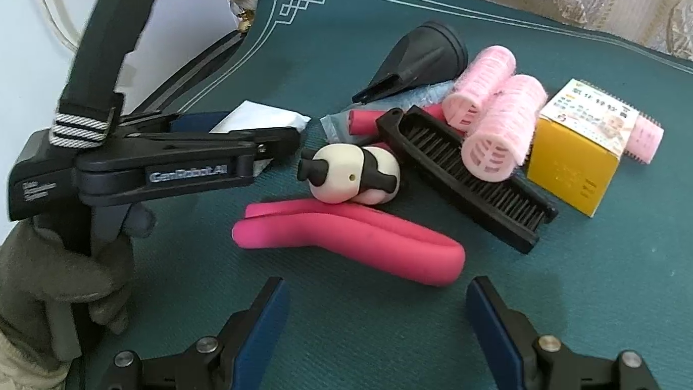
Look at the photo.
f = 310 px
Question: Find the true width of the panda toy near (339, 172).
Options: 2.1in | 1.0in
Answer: 1.0in

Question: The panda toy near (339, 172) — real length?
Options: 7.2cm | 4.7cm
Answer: 4.7cm

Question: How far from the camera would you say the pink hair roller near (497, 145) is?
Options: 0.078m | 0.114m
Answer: 0.114m

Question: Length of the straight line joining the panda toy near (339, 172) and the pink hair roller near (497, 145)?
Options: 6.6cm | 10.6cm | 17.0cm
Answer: 6.6cm

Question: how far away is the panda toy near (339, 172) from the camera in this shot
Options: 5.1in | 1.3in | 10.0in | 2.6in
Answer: 5.1in

